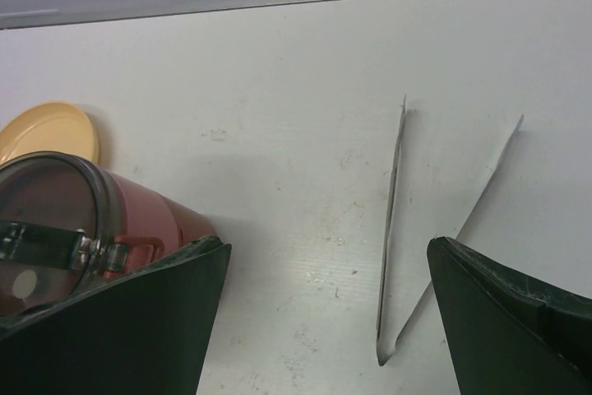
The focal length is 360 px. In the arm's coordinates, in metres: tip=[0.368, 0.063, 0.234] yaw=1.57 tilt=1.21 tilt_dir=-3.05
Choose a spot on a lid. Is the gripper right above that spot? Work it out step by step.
Lid: at (42, 193)
Spot straight below the gripper: (382, 286)
Offset right in the image ≈ -0.229 m
Offset up in the image ≈ 0.056 m
Image right, in the arm's axes = (cos(yaw), sin(yaw)) = (cos(1.57), sin(1.57)) = (0.001, 1.000)
Image up, in the arm's axes = (-sin(yaw), cos(yaw)) = (-1.000, 0.001)
Move = offset right × image right + offset up × image up = -0.229 × (0.001, 1.000) + 0.056 × (-1.000, 0.001) = (-0.056, -0.229) m
Target = tip + move = (0.368, 0.063) + (-0.056, -0.229) = (0.312, -0.166) m
Length of the move = √((-0.056)² + (-0.229)²) = 0.236 m
Lined up (within 0.02 m)? 0.236 ≥ 0.02, so no
